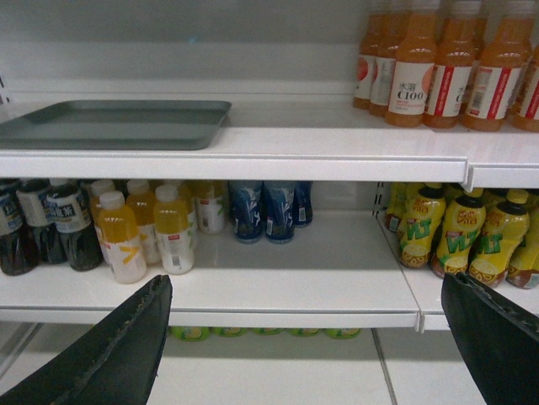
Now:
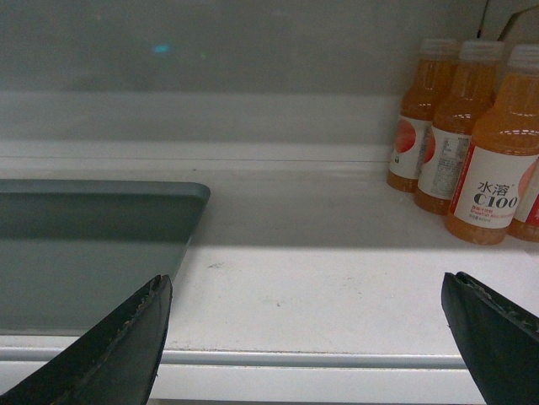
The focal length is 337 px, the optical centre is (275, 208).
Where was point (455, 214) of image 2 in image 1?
[389, 110]
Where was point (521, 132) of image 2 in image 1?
[421, 49]
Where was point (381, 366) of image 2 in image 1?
[331, 158]
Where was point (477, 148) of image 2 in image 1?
[397, 62]
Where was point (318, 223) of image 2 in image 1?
[303, 120]
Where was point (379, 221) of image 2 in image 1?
[343, 120]
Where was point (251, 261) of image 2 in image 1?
[260, 131]
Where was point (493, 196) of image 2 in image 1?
[407, 91]
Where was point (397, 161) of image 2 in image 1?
[357, 88]
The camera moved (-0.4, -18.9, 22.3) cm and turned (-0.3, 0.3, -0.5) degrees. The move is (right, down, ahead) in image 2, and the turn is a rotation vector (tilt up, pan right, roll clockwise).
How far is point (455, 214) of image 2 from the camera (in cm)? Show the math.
Match in image 1: (389, 110)
Lens distortion: small
With the camera's turn undone = (389, 110) rotated by (0.3, -0.3, 0.5) degrees = (388, 109)
Parallax in y = 109 - 214 = -105 px
Pixels from centre = 109 - 208 = -99 px
Depth = (focal length · move down - pixels from centre · move ahead) / parallax = (337 · (-18.9) - (-99) · 22.3) / (-105) = (-6369.3 - (-2207.7)) / (-105) = -4161.6 / (-105) = 39.6 cm
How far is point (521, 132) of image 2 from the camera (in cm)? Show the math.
Match in image 1: (421, 49)
Lens distortion: small
With the camera's turn undone = (421, 49) rotated by (0.3, -0.3, 0.5) degrees = (421, 48)
Parallax in x = 421 - 521 = -100 px
Pixels from centre = 421 - 275 = 146 px
Depth = (focal length · move right - pixels from centre · move ahead) / parallax = (337 · (-0.4) - 146 · 22.3) / (-100) = (-134.8 - 3255.8) / (-100) = -3390.6 / (-100) = 33.9 cm
